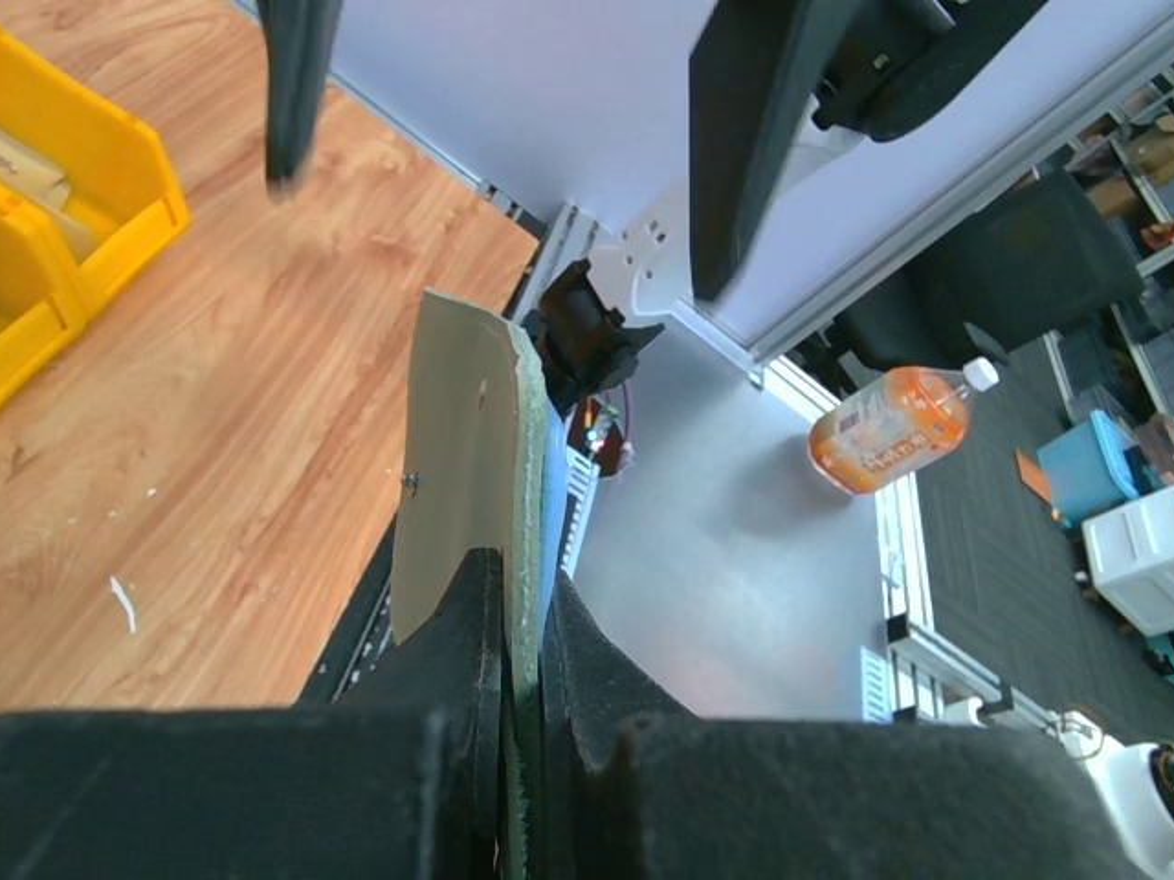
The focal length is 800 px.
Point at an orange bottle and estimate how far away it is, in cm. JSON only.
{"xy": [894, 429], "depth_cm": 85.8}
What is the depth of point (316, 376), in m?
0.577
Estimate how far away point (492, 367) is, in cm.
15.6
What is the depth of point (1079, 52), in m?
0.681
